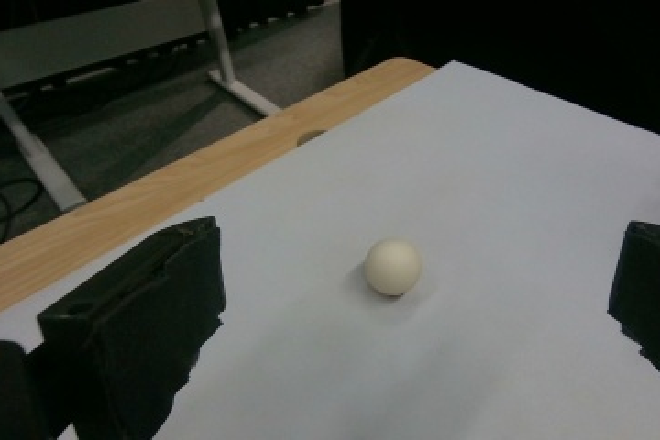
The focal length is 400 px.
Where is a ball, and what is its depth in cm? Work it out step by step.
Position in the image: (393, 266)
Edge pixels: (363, 267), (422, 267)
Apparent span = 422 - 363 = 59 px
Actual span: about 4.0 cm
Distance = focal length * actual span / apparent span = 400 * 4.0 / 59 = 27.1 cm
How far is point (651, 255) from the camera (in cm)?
6.9
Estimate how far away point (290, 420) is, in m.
0.224
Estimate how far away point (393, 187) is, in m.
0.368
